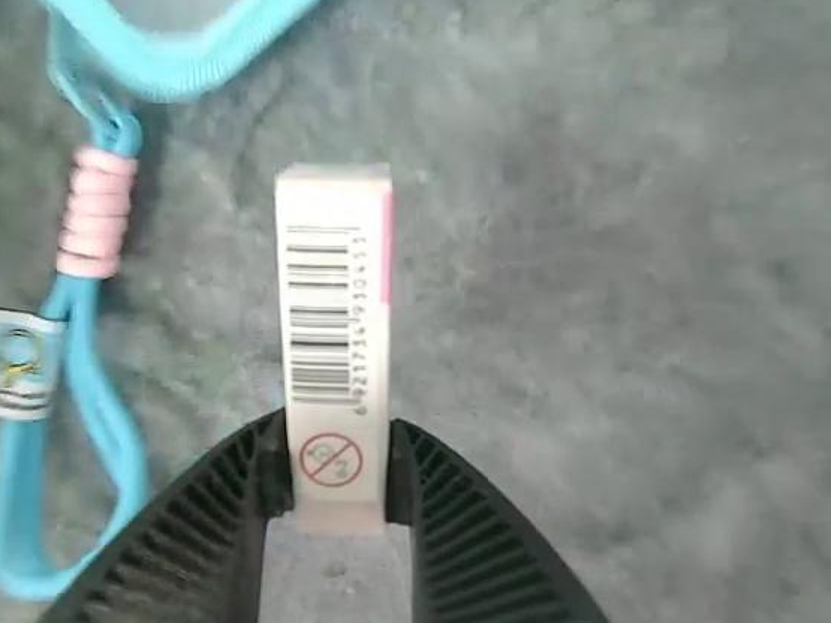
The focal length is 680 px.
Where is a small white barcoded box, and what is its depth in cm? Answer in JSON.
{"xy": [331, 270], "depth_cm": 10.8}
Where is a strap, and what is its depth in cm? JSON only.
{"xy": [21, 487], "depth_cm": 19.5}
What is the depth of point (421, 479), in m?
0.115
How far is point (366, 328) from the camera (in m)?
0.113
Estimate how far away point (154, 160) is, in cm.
18.8
